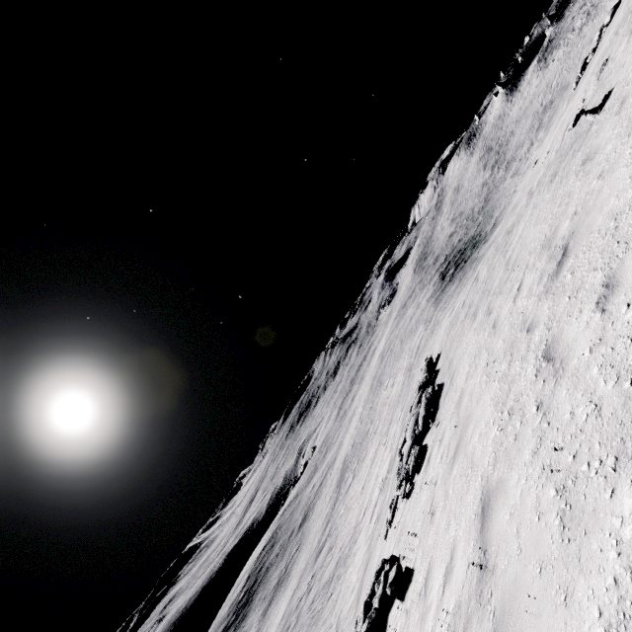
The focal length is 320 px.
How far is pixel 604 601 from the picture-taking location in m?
1.89

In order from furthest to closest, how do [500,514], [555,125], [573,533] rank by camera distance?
1. [555,125]
2. [500,514]
3. [573,533]

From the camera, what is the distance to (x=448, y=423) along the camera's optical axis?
8336 millimetres

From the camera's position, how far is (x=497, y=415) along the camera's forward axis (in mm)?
5094

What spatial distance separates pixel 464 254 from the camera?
39719 millimetres

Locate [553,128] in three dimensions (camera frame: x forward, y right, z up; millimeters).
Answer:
(29891, 22465, 17701)

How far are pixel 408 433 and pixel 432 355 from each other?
30.7 ft

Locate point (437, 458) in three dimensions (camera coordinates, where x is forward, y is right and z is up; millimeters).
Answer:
(7980, 3080, -3604)

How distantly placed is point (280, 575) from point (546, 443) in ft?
176

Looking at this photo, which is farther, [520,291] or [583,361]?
[520,291]

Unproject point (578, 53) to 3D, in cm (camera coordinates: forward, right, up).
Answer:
(4512, 3744, 3744)

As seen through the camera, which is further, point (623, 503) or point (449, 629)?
point (449, 629)

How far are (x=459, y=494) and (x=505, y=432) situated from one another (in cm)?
158

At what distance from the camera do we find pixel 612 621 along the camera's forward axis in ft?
5.87

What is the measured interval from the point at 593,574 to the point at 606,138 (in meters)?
7.93

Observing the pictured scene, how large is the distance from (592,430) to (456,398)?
6131 millimetres

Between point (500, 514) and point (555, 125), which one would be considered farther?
point (555, 125)

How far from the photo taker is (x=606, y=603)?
187cm

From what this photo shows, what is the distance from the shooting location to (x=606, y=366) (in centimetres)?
294

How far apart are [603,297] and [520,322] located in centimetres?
276

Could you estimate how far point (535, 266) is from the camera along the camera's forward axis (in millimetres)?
7102

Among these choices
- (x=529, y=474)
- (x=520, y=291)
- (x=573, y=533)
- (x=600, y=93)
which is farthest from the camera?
(x=600, y=93)

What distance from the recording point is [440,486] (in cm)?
668
